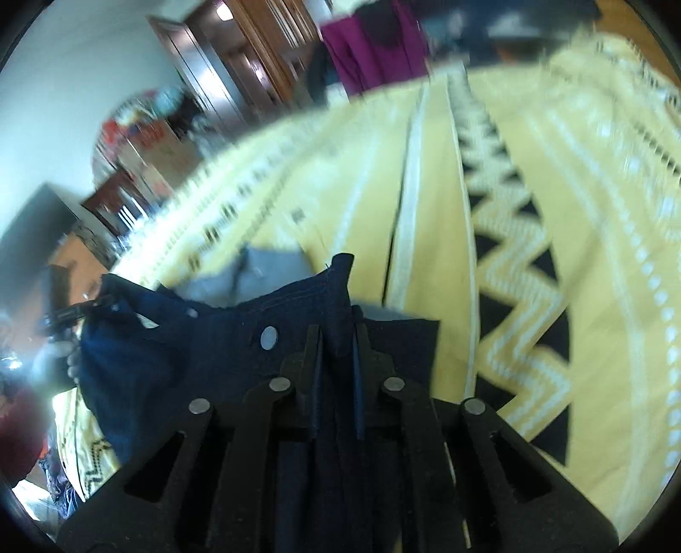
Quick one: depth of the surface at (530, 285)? 181 millimetres from the camera.
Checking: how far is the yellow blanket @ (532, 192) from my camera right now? About 237 millimetres from the camera.
